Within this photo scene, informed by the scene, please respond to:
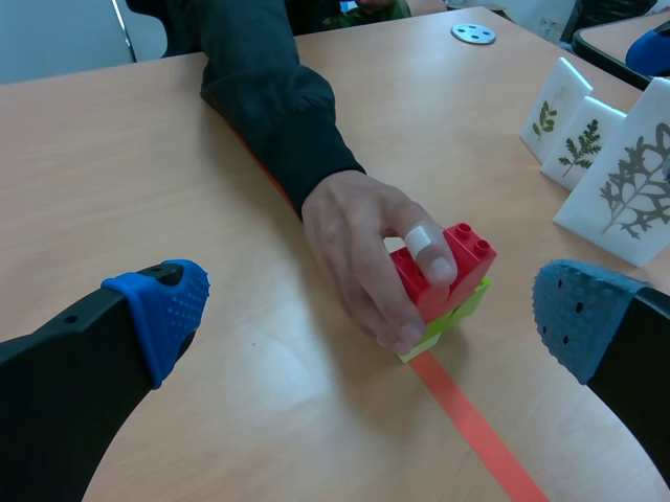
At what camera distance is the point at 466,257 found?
0.236 metres

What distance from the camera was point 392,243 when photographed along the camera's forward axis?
1.179 feet

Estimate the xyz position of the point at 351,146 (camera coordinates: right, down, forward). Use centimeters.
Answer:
(1.4, -12.2, 44.5)

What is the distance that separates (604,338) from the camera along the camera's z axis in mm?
85

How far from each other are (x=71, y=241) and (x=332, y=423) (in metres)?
0.259

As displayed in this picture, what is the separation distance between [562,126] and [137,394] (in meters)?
0.468

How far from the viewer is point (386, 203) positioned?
0.823 ft

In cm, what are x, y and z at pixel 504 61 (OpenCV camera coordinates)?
(24.2, -29.1, 59.7)

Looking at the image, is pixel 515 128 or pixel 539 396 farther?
pixel 515 128

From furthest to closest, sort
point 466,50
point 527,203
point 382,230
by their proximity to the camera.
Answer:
point 466,50, point 527,203, point 382,230

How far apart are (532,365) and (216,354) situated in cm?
23.0

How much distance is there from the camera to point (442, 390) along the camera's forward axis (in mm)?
285

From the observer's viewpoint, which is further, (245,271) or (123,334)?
(245,271)

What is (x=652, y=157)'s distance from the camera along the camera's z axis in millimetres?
325

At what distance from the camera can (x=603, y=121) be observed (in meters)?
0.382

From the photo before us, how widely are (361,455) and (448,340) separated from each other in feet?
0.350

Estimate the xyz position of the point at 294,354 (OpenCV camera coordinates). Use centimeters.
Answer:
(-3.1, 6.8, 29.3)

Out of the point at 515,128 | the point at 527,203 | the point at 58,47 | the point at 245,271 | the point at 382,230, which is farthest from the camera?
the point at 58,47

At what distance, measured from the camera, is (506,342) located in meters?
0.313

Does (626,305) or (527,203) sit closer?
(626,305)

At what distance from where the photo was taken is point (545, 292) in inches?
4.05

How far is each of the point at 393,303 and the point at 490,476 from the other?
12.9 centimetres

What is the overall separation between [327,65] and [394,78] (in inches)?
3.59
